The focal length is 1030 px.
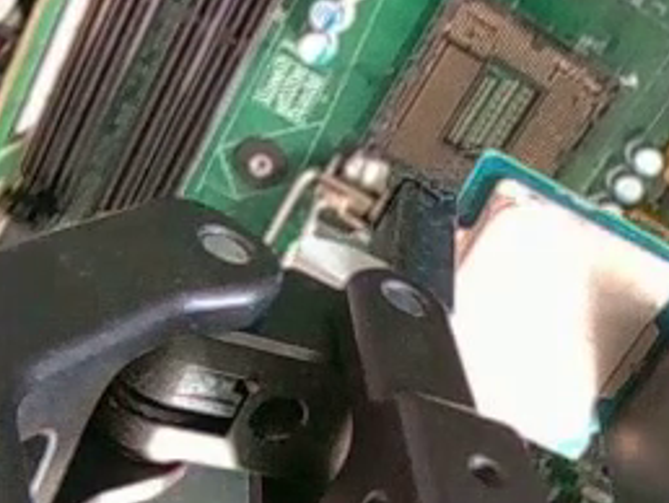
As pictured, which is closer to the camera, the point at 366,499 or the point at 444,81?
the point at 366,499

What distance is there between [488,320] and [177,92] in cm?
10.8

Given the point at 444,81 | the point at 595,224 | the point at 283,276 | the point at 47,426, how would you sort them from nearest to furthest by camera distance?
1. the point at 47,426
2. the point at 283,276
3. the point at 595,224
4. the point at 444,81

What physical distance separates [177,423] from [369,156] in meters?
0.136

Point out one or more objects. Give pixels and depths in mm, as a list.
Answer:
- socket [488, 76]: 224 mm
- cpu [558, 296]: 145 mm

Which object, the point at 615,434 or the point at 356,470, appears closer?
the point at 356,470

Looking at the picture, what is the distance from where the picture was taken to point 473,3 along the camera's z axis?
21.8 cm

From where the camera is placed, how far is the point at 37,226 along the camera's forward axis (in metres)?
0.231

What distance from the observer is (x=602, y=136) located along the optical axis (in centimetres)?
22.8

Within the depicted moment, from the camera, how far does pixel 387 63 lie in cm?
22.8

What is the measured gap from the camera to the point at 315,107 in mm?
233

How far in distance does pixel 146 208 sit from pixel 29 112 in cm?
11.7

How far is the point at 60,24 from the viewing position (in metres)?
0.207

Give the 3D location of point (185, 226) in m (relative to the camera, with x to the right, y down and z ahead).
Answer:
(-0.015, -0.002, 0.108)

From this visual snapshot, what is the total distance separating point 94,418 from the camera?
105 millimetres

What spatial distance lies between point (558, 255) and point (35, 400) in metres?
0.083

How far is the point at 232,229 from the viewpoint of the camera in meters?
0.111

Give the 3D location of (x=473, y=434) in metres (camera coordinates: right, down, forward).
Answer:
(0.012, 0.016, 0.089)
